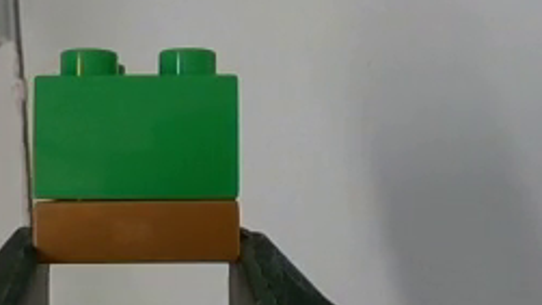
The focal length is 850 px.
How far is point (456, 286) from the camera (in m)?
0.297
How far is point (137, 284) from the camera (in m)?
0.393
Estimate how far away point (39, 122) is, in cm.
13.2
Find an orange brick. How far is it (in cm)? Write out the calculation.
Location: (76, 230)
Edges: (35, 233), (238, 230)
Apparent size = √((238 - 35)² + (233 - 230)²) = 203 px
Physical size ≈ 3.1 cm
Distance = focal length · physical size / apparent size = 850 · 3.1 / 203 = 13.0 cm
